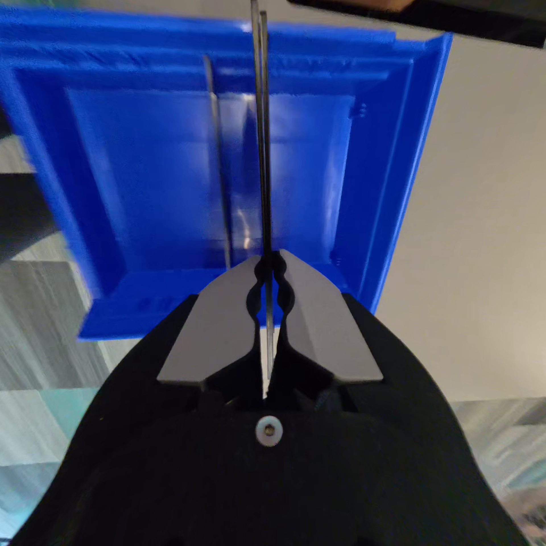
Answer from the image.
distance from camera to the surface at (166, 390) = 0.062 m
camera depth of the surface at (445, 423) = 0.054 m
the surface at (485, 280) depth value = 0.359 m
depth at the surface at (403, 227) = 0.303 m
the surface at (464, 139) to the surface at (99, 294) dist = 0.438 m
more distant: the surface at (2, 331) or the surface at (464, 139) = The surface at (2, 331)
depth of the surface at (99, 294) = 0.246 m
